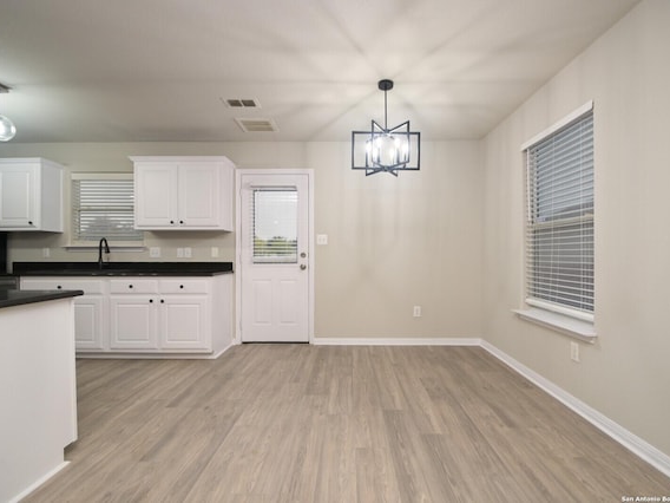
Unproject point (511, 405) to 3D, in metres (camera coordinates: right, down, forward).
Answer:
(1.29, 1.12, 2.15)

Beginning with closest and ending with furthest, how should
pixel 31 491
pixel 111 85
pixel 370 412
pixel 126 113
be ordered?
pixel 31 491
pixel 370 412
pixel 111 85
pixel 126 113

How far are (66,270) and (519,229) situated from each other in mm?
4917

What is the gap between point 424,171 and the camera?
3778 millimetres

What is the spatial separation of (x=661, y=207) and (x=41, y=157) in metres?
5.88

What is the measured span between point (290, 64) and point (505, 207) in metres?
2.49

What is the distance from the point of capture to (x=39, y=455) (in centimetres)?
152

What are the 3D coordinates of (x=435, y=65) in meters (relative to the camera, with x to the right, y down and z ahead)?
(0.77, -1.40, 2.26)

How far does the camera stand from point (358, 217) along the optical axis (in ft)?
12.5

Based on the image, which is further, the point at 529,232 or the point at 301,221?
the point at 301,221

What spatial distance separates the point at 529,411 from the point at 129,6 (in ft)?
11.8

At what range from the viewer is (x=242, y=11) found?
72.0 inches

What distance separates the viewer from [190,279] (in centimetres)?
330

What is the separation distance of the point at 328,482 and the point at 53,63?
3374mm

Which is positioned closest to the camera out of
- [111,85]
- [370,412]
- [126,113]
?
[370,412]

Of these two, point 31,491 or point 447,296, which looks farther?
point 447,296

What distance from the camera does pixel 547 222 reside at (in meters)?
2.50

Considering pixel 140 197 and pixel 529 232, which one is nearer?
pixel 529 232

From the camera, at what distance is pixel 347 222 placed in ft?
12.5

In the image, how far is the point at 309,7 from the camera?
1.78 meters

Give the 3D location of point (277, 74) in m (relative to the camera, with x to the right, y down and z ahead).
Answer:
(-0.45, -1.40, 2.44)

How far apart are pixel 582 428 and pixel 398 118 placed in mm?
2943

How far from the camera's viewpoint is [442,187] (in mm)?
3760
